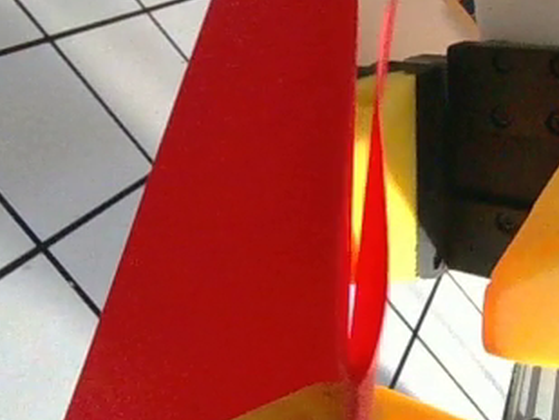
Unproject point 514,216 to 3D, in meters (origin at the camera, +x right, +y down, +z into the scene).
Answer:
(0.065, 0.002, 0.195)

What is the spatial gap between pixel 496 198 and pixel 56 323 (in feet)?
0.699

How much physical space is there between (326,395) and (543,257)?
0.054 m

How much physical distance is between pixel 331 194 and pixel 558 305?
5.3cm

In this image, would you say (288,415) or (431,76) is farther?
(431,76)

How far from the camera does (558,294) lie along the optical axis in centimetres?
12.1

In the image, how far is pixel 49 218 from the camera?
35.7 cm

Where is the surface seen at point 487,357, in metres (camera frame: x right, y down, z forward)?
(0.168, 0.118, 0.573)

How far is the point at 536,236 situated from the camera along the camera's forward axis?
0.125 metres

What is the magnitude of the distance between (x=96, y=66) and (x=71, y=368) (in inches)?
7.62

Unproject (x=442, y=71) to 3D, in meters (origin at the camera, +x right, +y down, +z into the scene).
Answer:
(0.045, -0.038, 0.193)

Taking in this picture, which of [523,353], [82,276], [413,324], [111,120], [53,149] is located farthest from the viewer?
[413,324]

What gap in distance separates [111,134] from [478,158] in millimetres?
265

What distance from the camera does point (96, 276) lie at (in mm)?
357

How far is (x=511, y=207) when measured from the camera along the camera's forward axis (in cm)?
19.8

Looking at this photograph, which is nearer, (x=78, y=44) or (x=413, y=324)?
(x=78, y=44)

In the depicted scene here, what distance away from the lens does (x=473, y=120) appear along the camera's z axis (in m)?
0.195

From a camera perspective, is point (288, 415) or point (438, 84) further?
point (438, 84)

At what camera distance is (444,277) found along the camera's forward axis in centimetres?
59.3

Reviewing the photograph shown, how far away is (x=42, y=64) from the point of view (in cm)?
40.7

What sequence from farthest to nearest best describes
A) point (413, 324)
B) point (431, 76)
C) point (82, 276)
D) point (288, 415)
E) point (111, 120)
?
point (413, 324), point (111, 120), point (82, 276), point (431, 76), point (288, 415)

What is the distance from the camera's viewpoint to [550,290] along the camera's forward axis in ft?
0.395

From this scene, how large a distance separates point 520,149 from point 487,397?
397 millimetres
